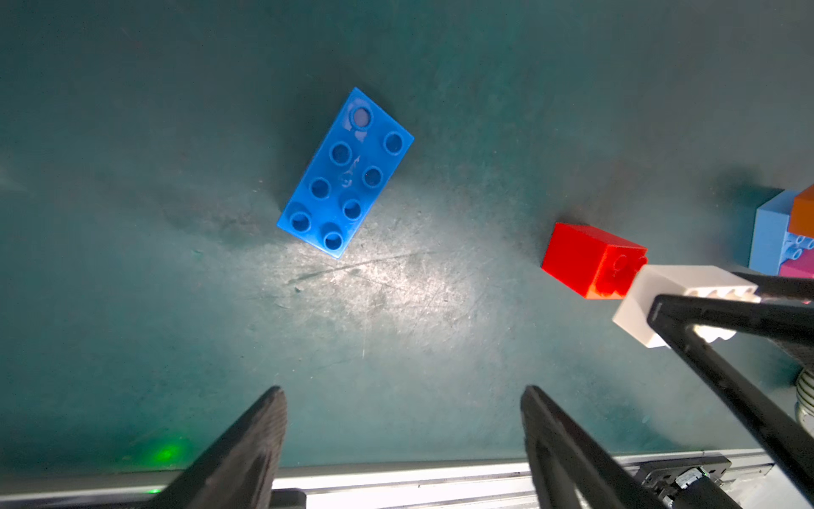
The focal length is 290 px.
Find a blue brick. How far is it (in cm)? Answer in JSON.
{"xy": [366, 144], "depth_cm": 11.9}
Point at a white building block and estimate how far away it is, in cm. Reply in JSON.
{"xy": [708, 281], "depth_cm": 13.0}
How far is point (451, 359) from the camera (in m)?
0.20
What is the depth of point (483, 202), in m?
0.16
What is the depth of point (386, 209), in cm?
15.0
